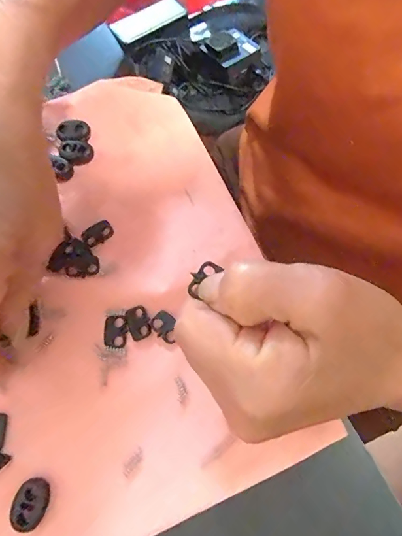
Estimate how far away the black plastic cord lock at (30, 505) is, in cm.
17.7
